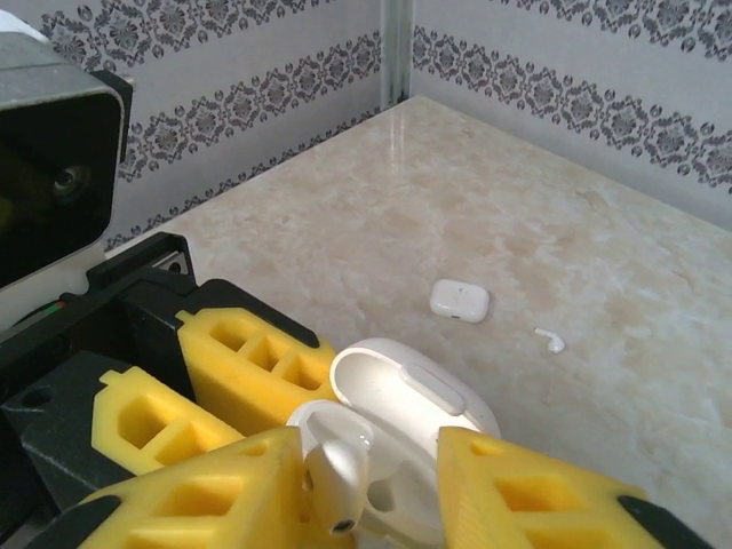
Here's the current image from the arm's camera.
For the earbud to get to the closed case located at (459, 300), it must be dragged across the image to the right.
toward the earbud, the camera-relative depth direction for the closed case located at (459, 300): closer
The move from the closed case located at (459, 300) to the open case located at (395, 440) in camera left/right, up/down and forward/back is 88 millimetres left, 16 millimetres down and 357 millimetres back.
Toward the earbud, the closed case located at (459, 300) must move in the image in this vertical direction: down.
